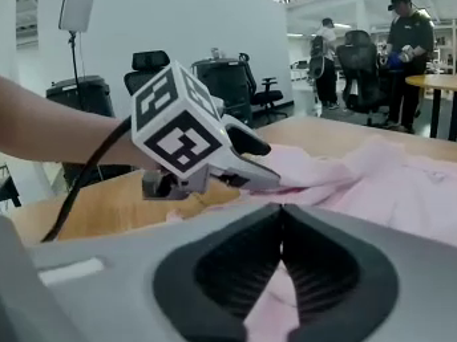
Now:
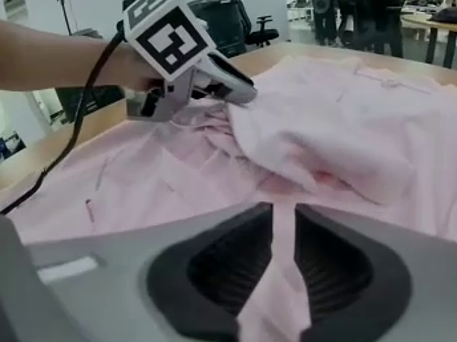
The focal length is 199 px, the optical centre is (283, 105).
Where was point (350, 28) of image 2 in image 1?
[354, 92]
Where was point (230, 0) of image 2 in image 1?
[237, 62]
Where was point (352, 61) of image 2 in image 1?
[390, 150]
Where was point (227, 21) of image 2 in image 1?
[234, 82]
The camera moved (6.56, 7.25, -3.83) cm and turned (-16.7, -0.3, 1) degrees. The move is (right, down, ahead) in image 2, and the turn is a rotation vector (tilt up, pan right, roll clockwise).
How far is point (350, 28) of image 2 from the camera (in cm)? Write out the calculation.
Match in image 1: (354, 92)
Lens distortion: too large to triangulate
Depth by eye ≈ 189.7 cm
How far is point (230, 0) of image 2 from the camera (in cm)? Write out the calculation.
Match in image 1: (237, 62)
Lens distortion: too large to triangulate
Depth by eye ≈ 209.9 cm
